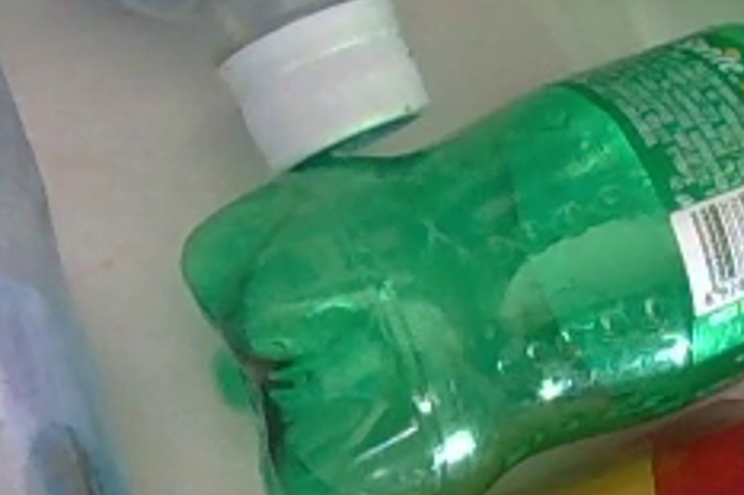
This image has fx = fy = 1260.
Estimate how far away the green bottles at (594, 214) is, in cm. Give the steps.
Real size: about 5.7 cm
Opposite edges: (538, 91), (682, 408)
Apparent size = sqrt((682 - 538)^2 + (408 - 91)^2) = 348 px
Depth = focal length * real size / apparent size = 1260 * 5.7 / 348 = 20.6 cm
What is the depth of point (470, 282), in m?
0.189
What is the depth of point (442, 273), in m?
0.189
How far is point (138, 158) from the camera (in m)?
0.234
